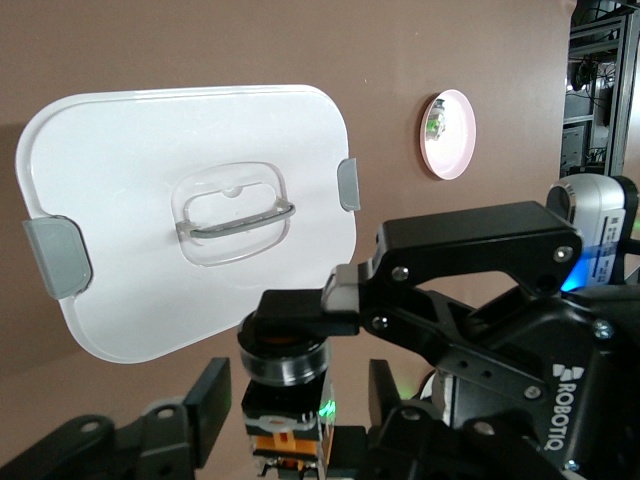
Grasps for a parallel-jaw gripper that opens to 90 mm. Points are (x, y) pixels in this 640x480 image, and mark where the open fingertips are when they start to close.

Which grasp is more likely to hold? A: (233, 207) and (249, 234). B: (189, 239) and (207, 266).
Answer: A

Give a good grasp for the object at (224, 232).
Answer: [[239, 207], [243, 234]]

